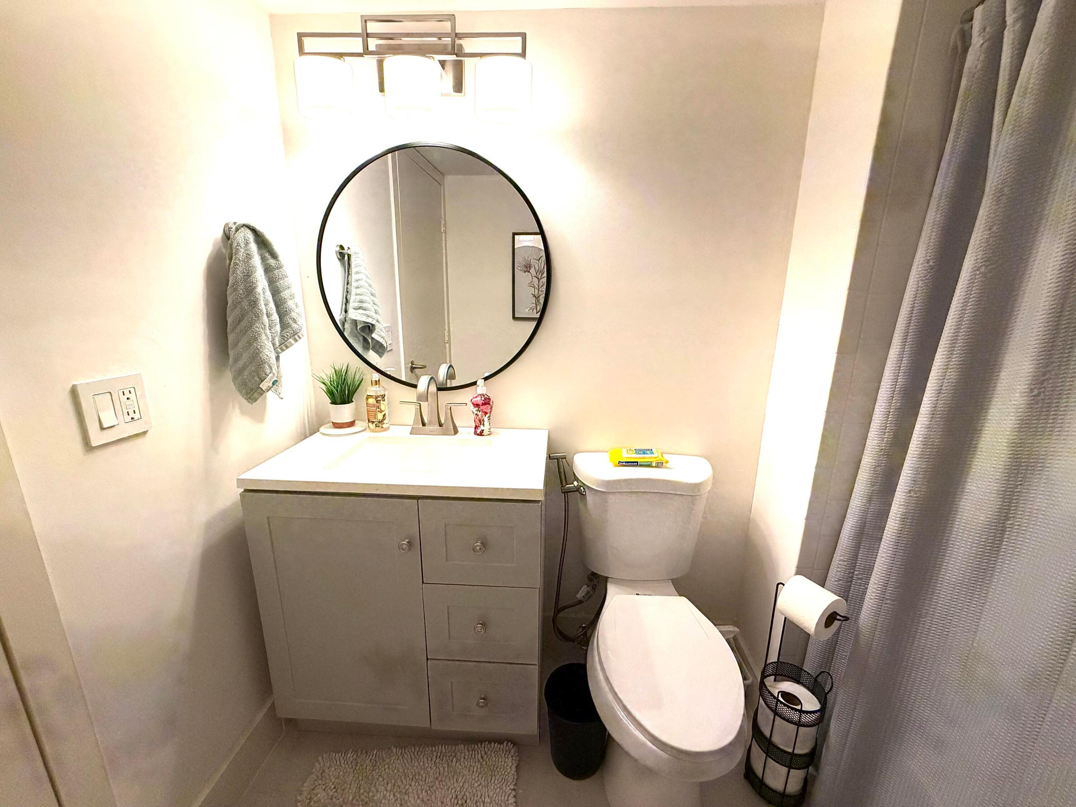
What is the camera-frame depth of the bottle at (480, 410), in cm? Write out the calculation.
Edges: (480, 378), (480, 435)
Real size parallel to the image plane ≈ 19.3 cm
Size in the image = 435 − 378 = 57 px
Focal length ≈ 430 px
Depth = focal length × real size ÷ size in the image = 430 × 19.3 ÷ 57 = 145.6 cm
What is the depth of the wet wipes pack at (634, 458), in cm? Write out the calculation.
Edges: (608, 457), (666, 458)
Real size parallel to the image plane ≈ 19.1 cm
Size in the image = √((666 − 608)² + (458 − 457)²) = 58 px
Depth = focal length × real size ÷ size in the image = 430 × 19.1 ÷ 58 = 141.6 cm
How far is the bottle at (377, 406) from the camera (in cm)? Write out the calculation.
Edges: (374, 373), (379, 432)
Real size parallel to the image plane ≈ 20.2 cm
Size in the image = √((379 − 374)² + (432 − 373)²) = 59 px
Depth = focal length × real size ÷ size in the image = 430 × 20.2 ÷ 59 = 147.2 cm
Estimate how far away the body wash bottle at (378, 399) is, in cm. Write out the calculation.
Edges: (374, 373), (379, 432)
Real size parallel to the image plane ≈ 20.2 cm
Size in the image = √((379 − 374)² + (432 − 373)²) = 59 px
Depth = focal length × real size ÷ size in the image = 430 × 20.2 ÷ 59 = 147.2 cm
